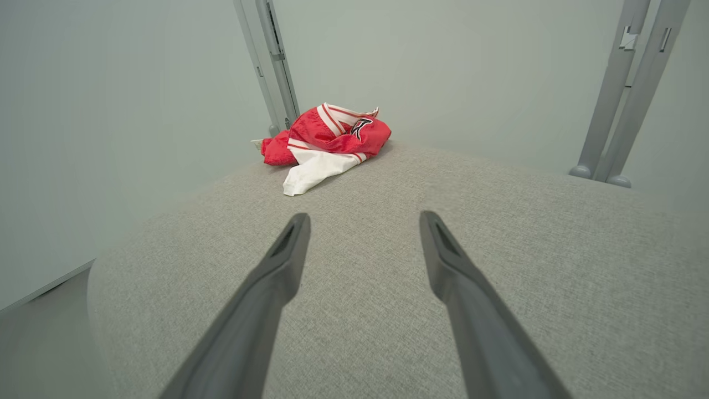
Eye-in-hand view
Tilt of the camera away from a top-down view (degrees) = 57
